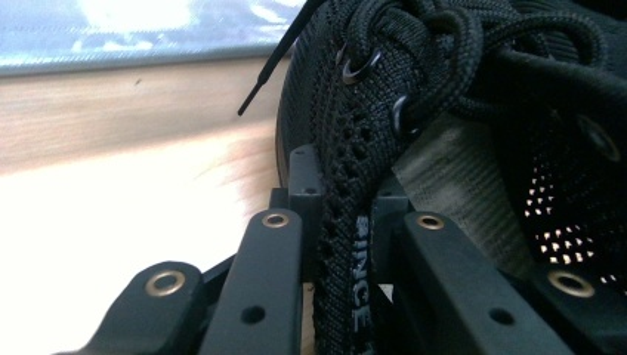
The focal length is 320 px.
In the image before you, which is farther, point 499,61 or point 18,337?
point 18,337

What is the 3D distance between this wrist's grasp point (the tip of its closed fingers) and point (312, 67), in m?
0.05

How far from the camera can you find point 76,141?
0.15 metres

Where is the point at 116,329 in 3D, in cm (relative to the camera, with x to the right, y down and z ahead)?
(-3.1, 2.4, 5.0)

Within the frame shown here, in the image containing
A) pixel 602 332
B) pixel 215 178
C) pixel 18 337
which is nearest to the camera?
pixel 602 332

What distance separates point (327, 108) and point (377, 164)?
0.03 meters

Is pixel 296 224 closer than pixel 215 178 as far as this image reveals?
Yes

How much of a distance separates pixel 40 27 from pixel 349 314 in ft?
0.70

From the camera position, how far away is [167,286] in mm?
61

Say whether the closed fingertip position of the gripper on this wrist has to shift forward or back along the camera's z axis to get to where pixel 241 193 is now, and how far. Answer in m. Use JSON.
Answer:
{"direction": "forward", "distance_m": 0.051}

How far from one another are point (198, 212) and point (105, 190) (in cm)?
4.1

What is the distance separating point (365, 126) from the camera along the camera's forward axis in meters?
0.08

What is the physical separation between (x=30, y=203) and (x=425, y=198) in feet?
0.60

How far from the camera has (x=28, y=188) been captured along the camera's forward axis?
13.1 centimetres

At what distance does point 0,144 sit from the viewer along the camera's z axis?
5.34 inches

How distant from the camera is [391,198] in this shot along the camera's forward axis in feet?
0.27

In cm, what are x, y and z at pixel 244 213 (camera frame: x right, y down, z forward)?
(-3.4, 1.8, 15.7)

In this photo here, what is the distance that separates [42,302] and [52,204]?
1.52 inches

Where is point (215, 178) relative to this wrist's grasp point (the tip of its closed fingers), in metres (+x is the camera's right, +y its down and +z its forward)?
(-0.059, -0.002, 0.050)

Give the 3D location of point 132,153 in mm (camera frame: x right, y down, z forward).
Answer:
(-87, -12, 153)

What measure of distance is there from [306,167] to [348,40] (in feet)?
0.12

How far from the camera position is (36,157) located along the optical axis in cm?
13.8

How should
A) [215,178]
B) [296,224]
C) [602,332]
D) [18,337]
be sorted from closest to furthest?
[602,332] → [296,224] → [18,337] → [215,178]

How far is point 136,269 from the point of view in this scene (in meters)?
0.13

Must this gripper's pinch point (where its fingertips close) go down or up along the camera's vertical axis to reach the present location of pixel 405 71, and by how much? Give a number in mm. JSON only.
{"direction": "up", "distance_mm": 30}

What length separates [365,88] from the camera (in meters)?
0.09

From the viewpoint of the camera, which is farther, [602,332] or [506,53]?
[506,53]
